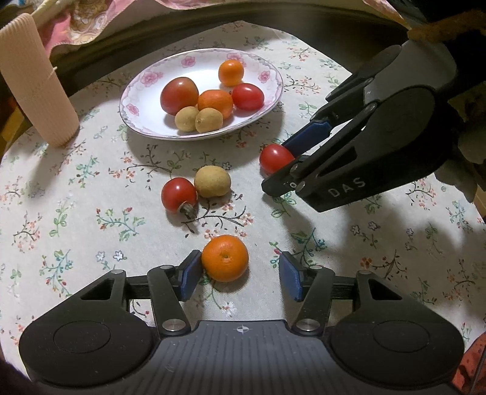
Can you tell whether the stemmed tomato located at (178, 194) is broader than 0.5 inches? Answer: Yes
What's the range from the camera to the red tomato located at (275, 158)? A rough figure will do. Tell me briefly. Answer: Looks like 7 inches.
Which object, the tan fruit or the flowered white plate, has more distance to the camera? Tell me briefly. Answer: Looks like the flowered white plate.
the depth at the stemmed tomato located at (178, 194)? A rough figure will do. Tell me briefly. Answer: Estimated at 6 inches.
Could you estimate how far the flowered cloth is from the camera? A rough figure will do. Tell me briefly. Answer: Close to 7 inches.
i wonder if the tan fruit is wider than 2.3 inches Answer: No
